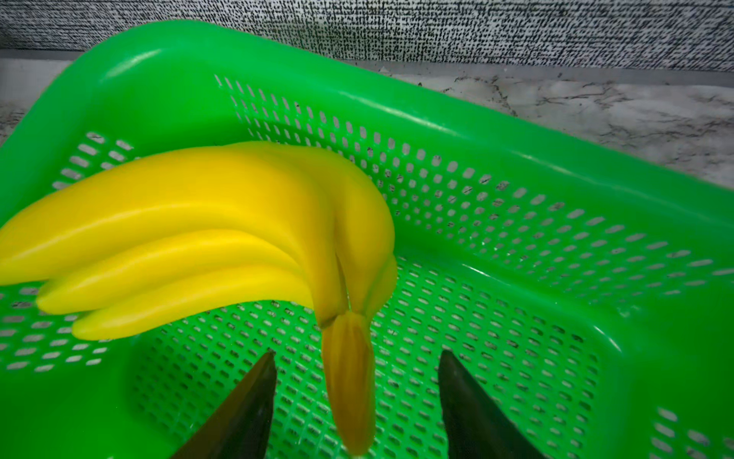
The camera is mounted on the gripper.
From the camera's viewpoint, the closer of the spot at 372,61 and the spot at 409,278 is the spot at 409,278.
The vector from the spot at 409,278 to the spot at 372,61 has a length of 7.3 inches.
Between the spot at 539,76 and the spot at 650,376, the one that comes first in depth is the spot at 650,376.
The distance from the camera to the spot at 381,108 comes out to 4.3 inches.
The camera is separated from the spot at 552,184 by 4.1 inches.
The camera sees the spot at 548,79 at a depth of 8.3 inches.
